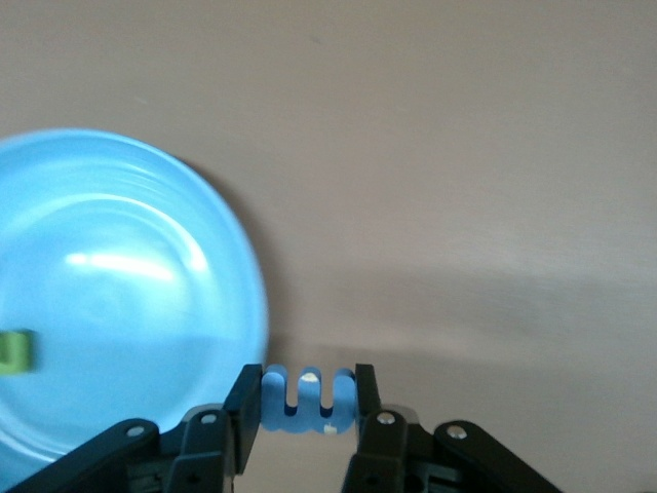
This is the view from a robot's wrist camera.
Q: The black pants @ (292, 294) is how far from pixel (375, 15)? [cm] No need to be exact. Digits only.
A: not visible
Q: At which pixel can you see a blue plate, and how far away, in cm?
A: (113, 308), 22 centimetres
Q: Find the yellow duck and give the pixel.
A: no yellow duck in this image
